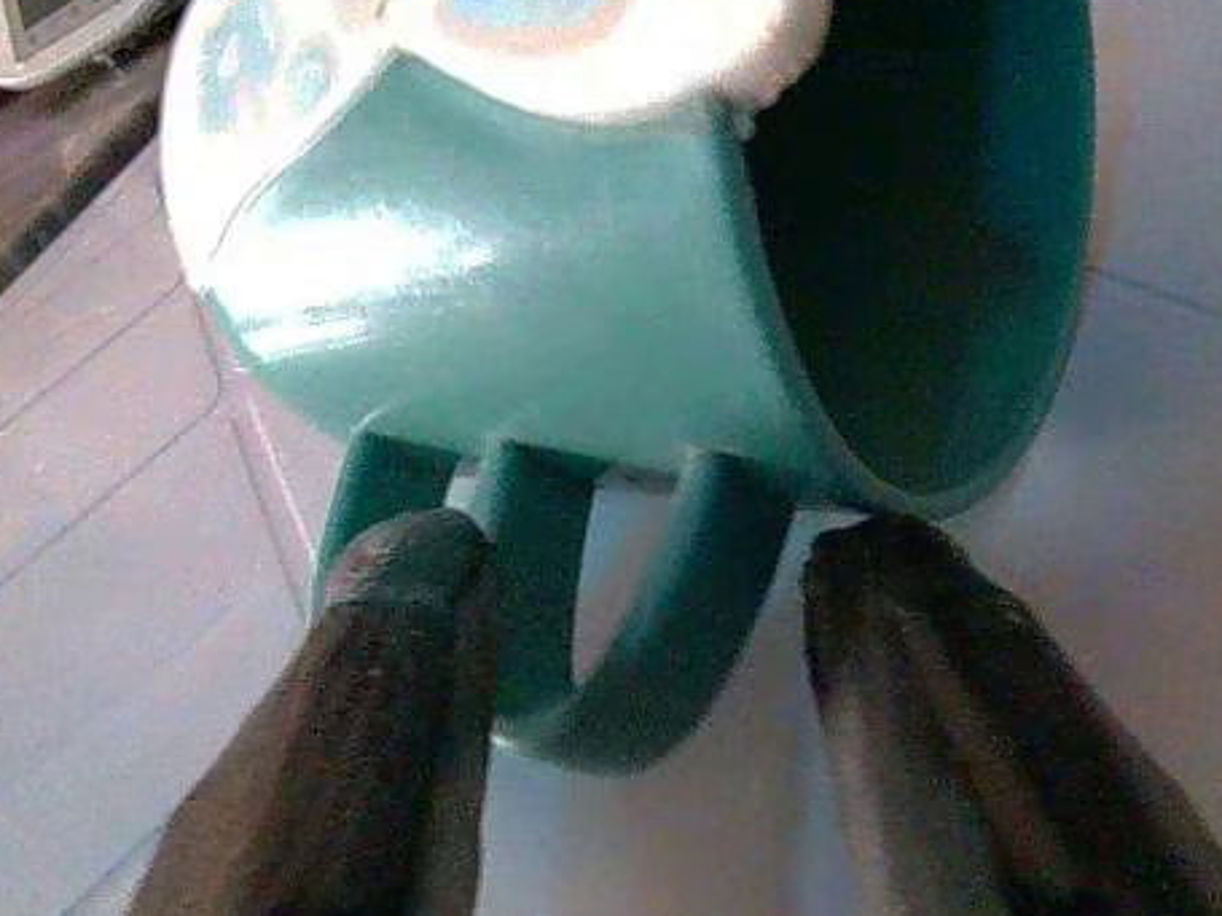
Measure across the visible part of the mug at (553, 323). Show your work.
Actual span ≈ 10.0 cm
Endpoints: (224, 323), (1072, 323)
Apparent span = 1072 − 224 = 848 px
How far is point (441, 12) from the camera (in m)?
0.098
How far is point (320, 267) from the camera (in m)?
0.118
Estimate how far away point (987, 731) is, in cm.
7.0
